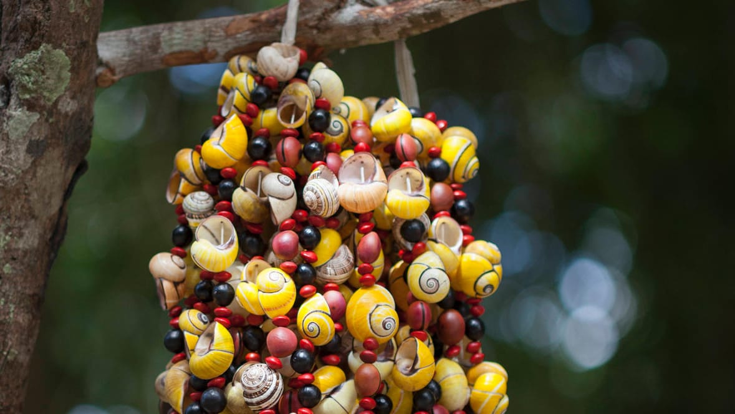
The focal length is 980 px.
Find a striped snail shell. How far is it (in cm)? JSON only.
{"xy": [372, 314], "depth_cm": 35.9}
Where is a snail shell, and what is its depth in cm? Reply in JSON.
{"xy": [361, 183], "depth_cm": 37.2}
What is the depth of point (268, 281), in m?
0.356
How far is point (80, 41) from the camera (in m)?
0.385
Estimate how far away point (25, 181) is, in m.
0.380
